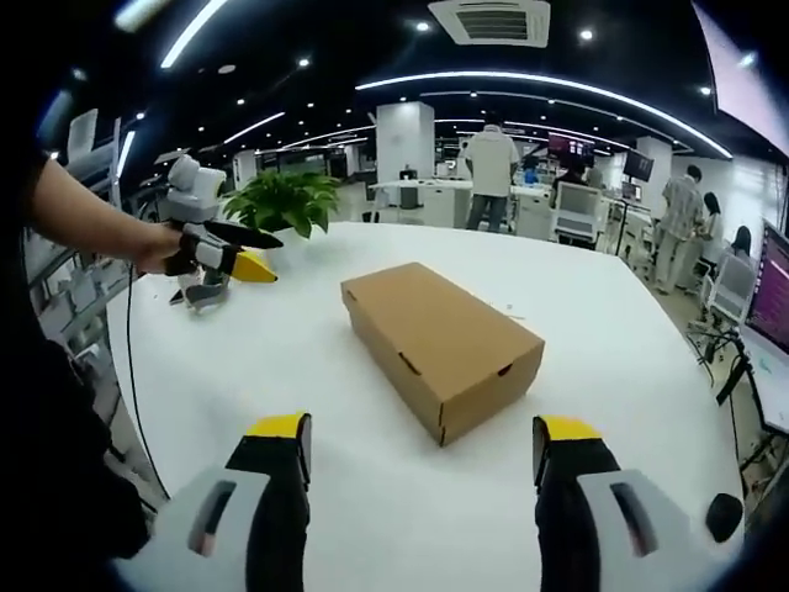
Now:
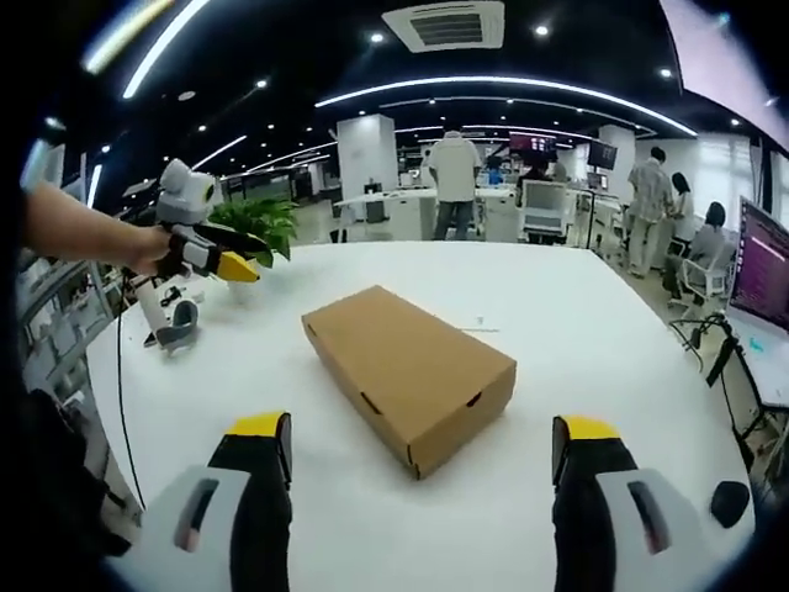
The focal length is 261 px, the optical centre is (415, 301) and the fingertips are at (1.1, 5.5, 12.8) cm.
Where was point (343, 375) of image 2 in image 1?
[379, 338]
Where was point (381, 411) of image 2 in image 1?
[419, 371]
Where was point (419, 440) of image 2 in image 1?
[453, 401]
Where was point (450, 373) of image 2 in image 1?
[484, 344]
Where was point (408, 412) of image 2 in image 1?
[443, 375]
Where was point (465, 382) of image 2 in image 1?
[497, 356]
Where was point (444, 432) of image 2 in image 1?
[475, 397]
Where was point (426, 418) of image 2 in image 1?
[459, 383]
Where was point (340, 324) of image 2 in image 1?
[380, 293]
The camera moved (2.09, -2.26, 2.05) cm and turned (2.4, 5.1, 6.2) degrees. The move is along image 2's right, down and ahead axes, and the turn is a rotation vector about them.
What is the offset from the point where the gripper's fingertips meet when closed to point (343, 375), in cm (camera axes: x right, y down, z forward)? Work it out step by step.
Same point in image 1: (379, 338)
Lens distortion: too large to triangulate
Estimated depth ≈ 28.6 cm
Right of the camera ≈ -8.4 cm
Down from the camera ≈ 8.7 cm
From the fingertips = (right, down, depth) - fingertips = (-8.4, 8.7, 28.6) - (1.1, 5.5, 12.8) = (-9.5, 3.2, 15.8) cm
Between the fingers? no
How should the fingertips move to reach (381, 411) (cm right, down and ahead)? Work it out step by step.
Same point in image 1: (419, 371)
Lens distortion: too large to triangulate
Estimated depth ≈ 22.6 cm
Right of the camera ≈ -3.2 cm
Down from the camera ≈ 10.3 cm
From the fingertips = (right, down, depth) - fingertips = (-3.2, 10.3, 22.6) - (1.1, 5.5, 12.8) = (-4.3, 4.8, 9.8) cm
Between the fingers? no
